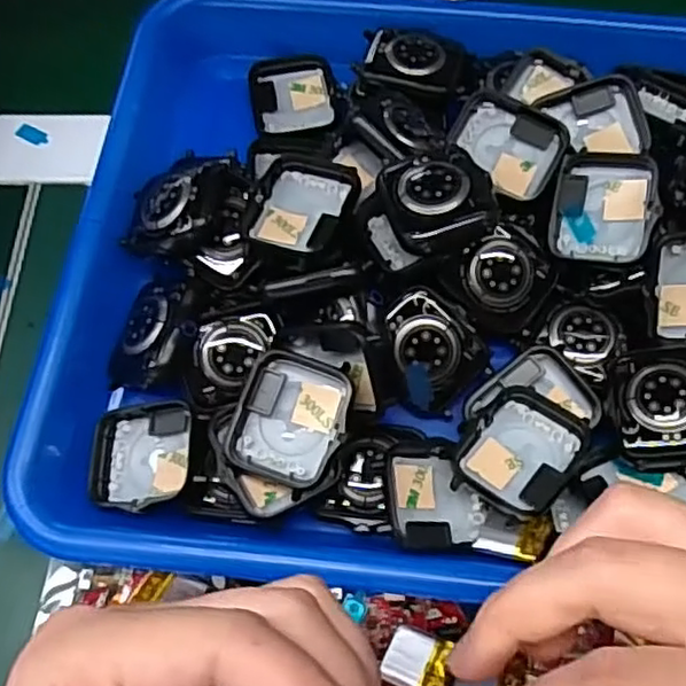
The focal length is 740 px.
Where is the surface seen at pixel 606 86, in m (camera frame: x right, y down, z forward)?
(0.103, -0.101, 0.285)

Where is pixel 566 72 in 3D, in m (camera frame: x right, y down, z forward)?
(0.091, -0.110, 0.297)

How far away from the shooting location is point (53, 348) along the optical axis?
26.8 centimetres

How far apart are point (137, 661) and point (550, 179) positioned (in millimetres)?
213

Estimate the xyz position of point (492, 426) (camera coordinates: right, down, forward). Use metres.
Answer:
(0.053, 0.029, 0.260)

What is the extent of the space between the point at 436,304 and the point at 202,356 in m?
0.085

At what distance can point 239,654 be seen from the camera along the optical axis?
14.6cm

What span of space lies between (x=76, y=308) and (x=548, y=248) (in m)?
0.174

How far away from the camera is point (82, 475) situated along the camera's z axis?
0.265m

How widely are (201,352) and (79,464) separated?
5.7 cm

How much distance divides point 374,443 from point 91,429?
10.1 cm

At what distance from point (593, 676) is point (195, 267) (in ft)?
0.624

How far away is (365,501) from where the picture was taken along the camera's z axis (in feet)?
0.834

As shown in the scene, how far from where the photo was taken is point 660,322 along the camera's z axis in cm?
26.5

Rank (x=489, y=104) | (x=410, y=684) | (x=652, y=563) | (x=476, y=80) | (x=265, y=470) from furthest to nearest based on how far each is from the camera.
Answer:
(x=476, y=80)
(x=489, y=104)
(x=265, y=470)
(x=410, y=684)
(x=652, y=563)

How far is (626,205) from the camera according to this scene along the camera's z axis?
0.268 m

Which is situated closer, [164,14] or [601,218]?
[601,218]

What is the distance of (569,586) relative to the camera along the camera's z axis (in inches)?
6.70

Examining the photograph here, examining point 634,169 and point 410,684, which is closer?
point 410,684

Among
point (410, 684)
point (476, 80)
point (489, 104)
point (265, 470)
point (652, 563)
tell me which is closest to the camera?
point (652, 563)

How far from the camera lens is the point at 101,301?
0.281 m

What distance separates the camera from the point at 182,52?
0.328 metres

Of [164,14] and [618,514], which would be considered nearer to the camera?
[618,514]
